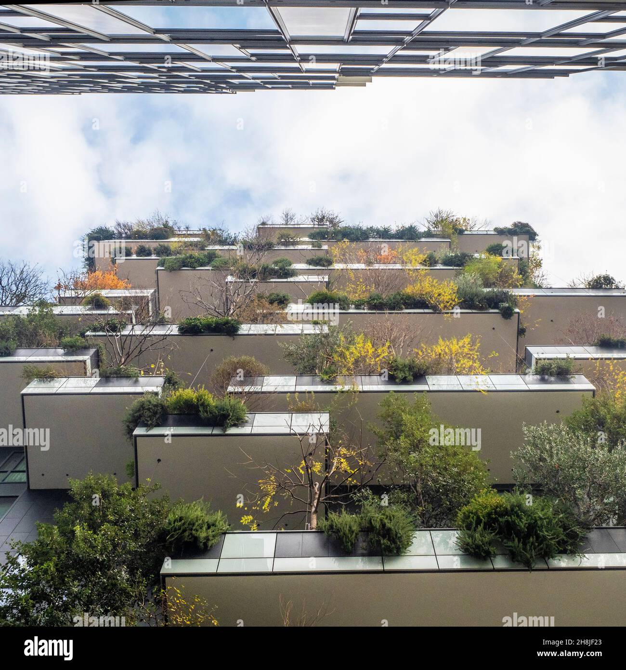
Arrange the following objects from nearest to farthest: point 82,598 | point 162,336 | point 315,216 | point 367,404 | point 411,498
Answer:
point 82,598 → point 411,498 → point 367,404 → point 162,336 → point 315,216

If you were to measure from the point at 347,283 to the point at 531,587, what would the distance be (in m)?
19.1

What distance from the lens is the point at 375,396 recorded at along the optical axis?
49.3 feet

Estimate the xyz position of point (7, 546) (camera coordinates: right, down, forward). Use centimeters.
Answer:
(-715, 494, 1284)

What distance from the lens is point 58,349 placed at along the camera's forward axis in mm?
18109

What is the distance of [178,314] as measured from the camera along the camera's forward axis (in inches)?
1124

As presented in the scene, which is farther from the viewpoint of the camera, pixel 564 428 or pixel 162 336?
pixel 162 336

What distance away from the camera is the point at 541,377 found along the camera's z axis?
15812mm

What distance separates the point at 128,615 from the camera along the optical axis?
8.51 meters

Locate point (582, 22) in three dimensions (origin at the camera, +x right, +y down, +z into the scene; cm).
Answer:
(332, -384, 675)

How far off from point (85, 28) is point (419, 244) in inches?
1154

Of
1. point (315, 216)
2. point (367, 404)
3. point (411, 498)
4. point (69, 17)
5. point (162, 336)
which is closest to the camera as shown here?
point (69, 17)

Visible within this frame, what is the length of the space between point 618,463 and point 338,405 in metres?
6.83

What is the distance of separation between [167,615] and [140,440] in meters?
4.77

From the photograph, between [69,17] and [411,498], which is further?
[411,498]

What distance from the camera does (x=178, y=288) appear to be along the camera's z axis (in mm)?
28188

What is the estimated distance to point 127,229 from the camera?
41062mm

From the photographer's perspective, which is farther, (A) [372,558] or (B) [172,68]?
(B) [172,68]

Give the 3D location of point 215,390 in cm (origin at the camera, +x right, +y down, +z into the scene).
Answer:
(-295, 169, 1666)

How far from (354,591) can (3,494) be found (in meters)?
11.3

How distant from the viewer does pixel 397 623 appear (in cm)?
962

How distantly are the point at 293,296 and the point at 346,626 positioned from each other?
59.1 ft
